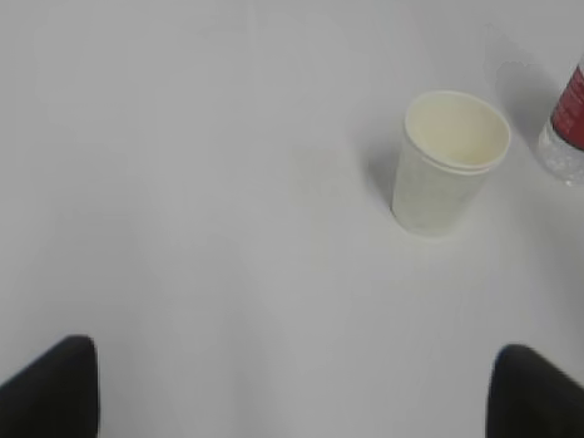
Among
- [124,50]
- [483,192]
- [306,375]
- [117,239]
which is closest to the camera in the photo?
[306,375]

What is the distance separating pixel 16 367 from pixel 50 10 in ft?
1.251

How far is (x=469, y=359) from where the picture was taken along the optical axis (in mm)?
386

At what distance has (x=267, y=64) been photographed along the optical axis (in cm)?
56.9

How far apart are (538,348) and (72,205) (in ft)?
1.082

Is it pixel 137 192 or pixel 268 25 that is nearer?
pixel 137 192

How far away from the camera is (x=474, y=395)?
370 mm

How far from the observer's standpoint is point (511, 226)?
1.512ft

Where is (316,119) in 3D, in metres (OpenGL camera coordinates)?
(0.021, 0.085, -0.524)

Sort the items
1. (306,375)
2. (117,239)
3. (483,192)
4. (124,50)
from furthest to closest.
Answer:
1. (124,50)
2. (483,192)
3. (117,239)
4. (306,375)

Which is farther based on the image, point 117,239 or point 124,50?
point 124,50

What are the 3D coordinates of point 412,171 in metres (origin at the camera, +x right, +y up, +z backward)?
(0.079, 0.031, -0.405)

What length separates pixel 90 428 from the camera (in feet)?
0.380

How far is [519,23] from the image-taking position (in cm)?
64.5

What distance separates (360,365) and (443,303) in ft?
0.248

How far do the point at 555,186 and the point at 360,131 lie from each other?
0.529ft

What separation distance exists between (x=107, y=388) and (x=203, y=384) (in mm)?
55

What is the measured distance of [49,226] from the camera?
1.409 ft

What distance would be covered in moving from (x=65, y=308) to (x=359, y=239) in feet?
0.661

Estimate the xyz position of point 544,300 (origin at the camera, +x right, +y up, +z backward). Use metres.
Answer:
(0.169, -0.055, -0.419)

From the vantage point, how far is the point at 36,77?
1.749 ft

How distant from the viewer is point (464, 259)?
0.437 metres

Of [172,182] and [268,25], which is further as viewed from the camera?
[268,25]
